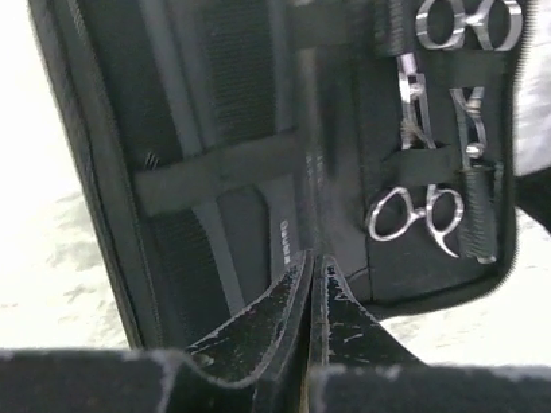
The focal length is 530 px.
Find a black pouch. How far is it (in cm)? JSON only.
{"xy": [232, 23], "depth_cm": 21.8}
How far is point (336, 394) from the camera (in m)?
0.033
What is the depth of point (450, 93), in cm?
27.2
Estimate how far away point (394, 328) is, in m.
0.306
